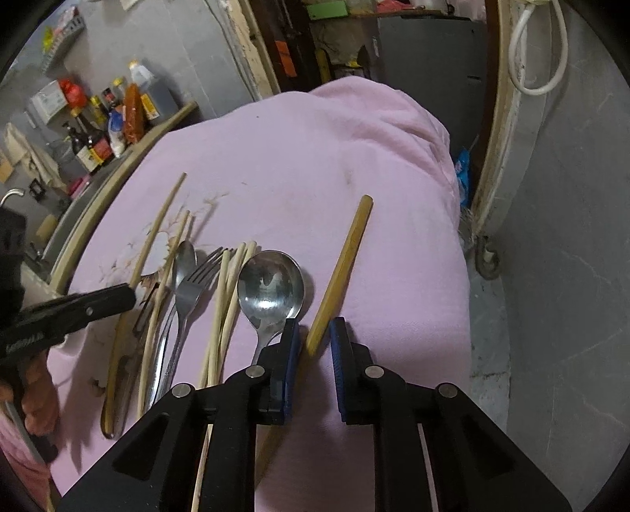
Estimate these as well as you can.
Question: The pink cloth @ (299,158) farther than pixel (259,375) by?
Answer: 13.2cm

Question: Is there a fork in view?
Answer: Yes, there is a metal fork among the utensils.

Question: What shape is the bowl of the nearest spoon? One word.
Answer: Oval

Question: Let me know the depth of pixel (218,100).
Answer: 57.9cm

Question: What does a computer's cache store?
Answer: Frequently or recently used data

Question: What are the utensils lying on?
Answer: A pink cloth

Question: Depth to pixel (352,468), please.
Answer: 8.1cm

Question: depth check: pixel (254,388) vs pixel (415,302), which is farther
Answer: pixel (415,302)

